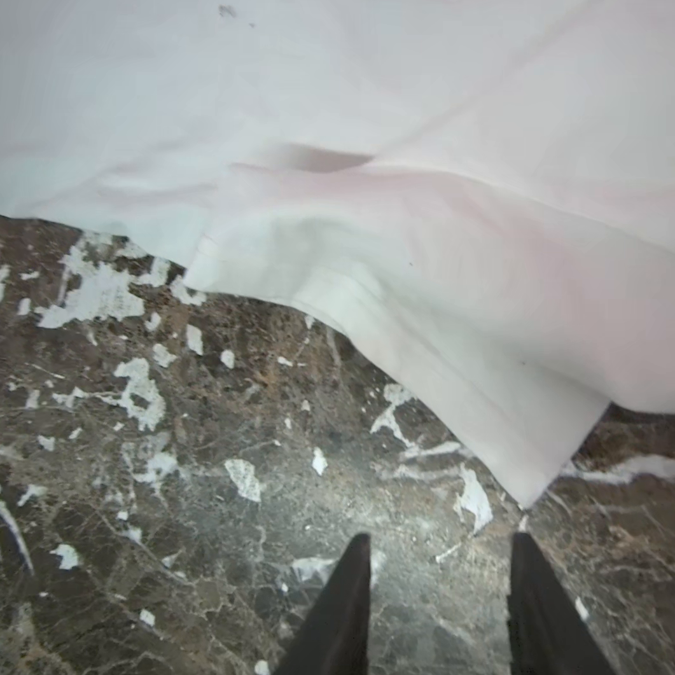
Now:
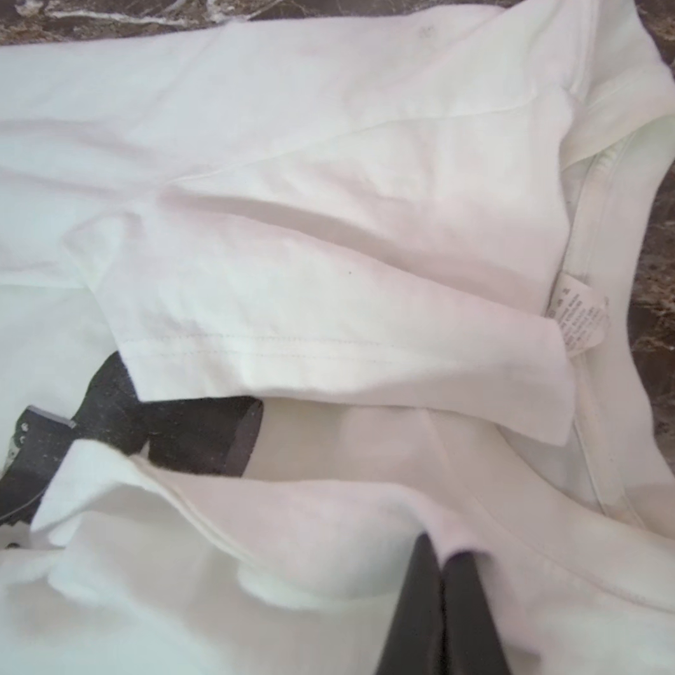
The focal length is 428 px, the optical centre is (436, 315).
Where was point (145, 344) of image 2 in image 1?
out of view
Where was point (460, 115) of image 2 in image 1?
out of view
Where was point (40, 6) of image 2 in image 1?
out of view
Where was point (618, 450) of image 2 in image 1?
out of view
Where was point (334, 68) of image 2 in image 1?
out of view
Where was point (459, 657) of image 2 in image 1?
on the gripper
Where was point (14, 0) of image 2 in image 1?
out of view
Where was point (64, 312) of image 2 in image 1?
out of view
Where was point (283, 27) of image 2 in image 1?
out of view
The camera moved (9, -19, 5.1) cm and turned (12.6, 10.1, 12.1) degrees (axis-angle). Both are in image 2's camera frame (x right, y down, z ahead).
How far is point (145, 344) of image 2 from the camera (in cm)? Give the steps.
Match in image 1: out of view, so can't triangulate
Depth by eye: about 14.8 cm
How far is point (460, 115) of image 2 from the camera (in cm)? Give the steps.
Match in image 1: out of view, so can't triangulate
Depth by eye: about 17.3 cm
